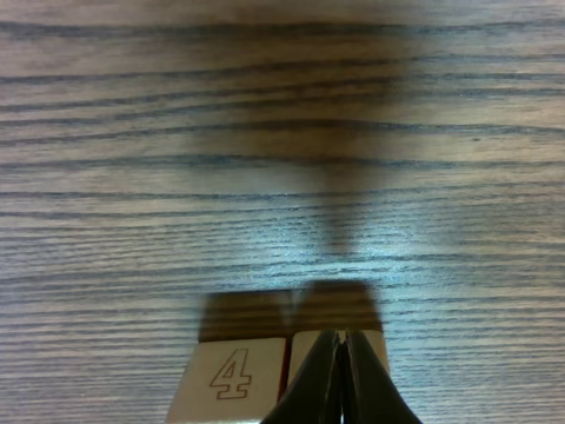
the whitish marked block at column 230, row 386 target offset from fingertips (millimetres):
31 left / 20 down / 6 forward
